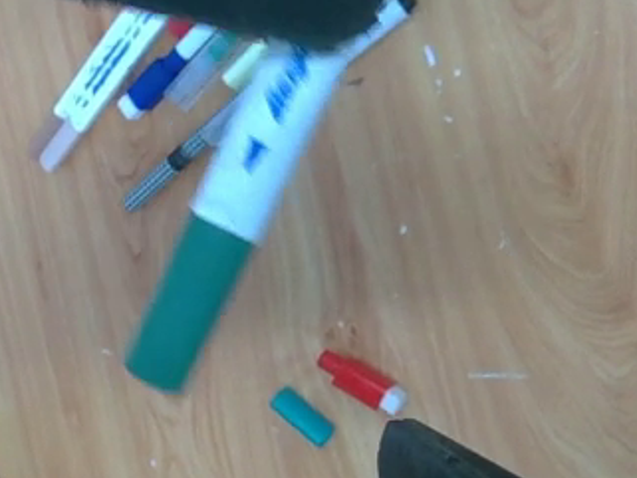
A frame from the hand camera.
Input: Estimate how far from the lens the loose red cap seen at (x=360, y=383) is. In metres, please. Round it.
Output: 0.38 meters
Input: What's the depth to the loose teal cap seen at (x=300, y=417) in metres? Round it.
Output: 0.40 meters
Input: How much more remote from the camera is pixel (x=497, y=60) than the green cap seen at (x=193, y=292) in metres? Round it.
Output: 0.21 meters
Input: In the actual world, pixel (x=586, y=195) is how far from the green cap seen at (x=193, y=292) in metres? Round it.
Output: 0.24 meters
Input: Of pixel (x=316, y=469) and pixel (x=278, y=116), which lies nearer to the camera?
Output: pixel (x=278, y=116)
